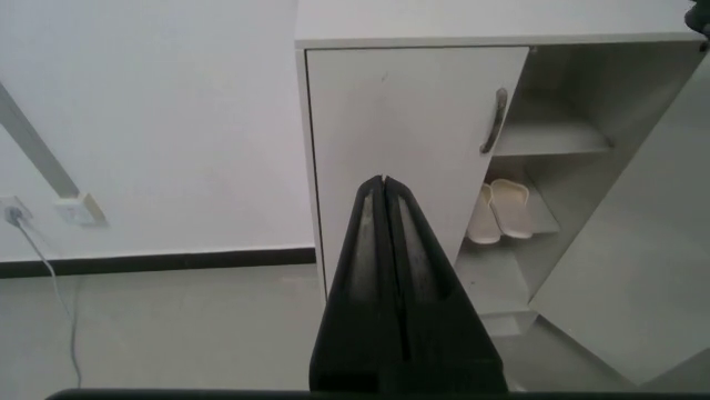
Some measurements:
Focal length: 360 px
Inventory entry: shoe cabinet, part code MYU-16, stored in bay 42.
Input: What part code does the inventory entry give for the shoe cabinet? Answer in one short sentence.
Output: The part code is MYU-16.
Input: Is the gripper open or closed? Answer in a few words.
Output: It looks closed.
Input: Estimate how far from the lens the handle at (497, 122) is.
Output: Approximately 417 mm.
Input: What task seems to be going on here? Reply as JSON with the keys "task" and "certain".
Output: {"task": "possibly approaching a white cabinet, perhaps to move its door", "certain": false}
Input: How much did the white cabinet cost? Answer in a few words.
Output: Can't tell from the photo.
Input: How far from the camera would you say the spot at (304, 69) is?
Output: Approximately 344 mm.
